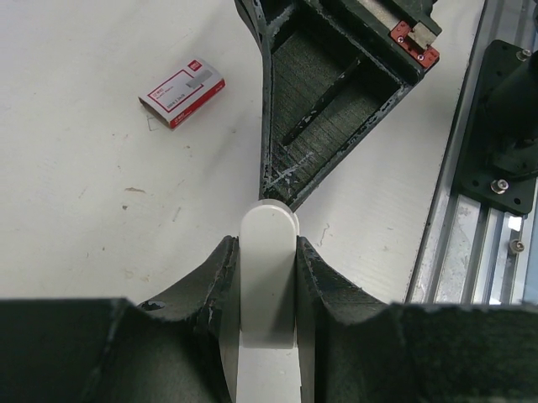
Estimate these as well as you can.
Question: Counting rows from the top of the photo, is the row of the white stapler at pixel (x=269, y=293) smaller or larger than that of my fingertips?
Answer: Larger.

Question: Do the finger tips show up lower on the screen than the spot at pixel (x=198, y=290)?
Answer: No.

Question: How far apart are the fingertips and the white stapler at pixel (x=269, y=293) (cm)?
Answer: Around 2.8 cm.

